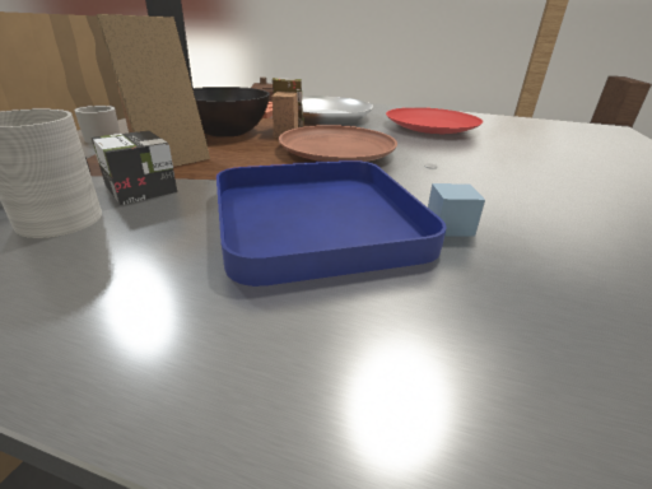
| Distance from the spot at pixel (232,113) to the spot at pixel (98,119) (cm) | 22.4 |
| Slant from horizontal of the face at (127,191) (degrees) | 90 |
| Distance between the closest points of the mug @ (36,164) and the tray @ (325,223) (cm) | 12.7 |
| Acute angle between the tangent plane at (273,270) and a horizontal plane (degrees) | 90 |
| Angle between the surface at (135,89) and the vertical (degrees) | 16 |
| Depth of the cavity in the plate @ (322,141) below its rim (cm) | 1.6 |
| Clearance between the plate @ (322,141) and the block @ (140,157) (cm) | 19.1 |
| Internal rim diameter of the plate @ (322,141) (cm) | 19.7 |
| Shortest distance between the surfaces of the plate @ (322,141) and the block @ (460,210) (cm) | 17.2 |
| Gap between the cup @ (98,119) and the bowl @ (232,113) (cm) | 10.3 |
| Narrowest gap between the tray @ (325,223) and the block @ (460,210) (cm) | 0.8 |
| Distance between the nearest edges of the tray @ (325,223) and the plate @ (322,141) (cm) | 3.7 |
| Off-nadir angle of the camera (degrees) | 59 |
